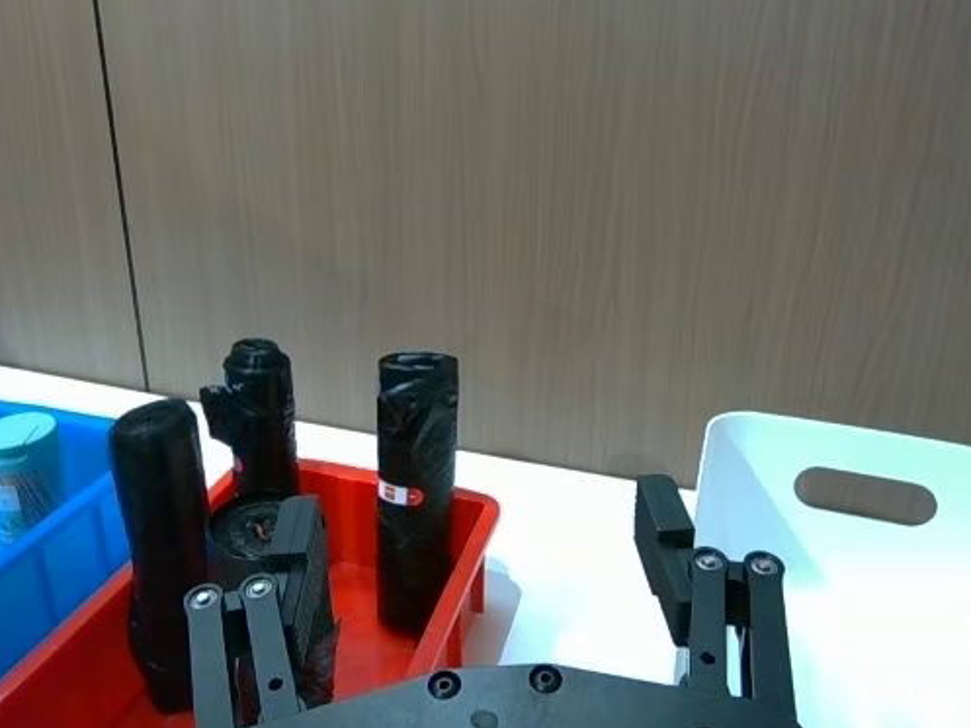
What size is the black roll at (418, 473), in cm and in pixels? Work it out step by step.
Actual size: about 16.6 cm
Endpoints: (418, 354), (418, 633)
Size in the image = 633 - 354 = 279 px
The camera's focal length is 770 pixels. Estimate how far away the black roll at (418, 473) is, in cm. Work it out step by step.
Distance from the camera = focal length * actual size / size in the image = 770 * 16.6 / 279 = 45.8 cm
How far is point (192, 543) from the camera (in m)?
0.379
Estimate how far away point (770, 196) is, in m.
0.520
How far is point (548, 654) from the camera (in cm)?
44.7
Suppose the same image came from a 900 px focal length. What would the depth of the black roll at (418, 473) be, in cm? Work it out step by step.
Distance from the camera = focal length * actual size / size in the image = 900 * 16.6 / 279 = 53.5 cm
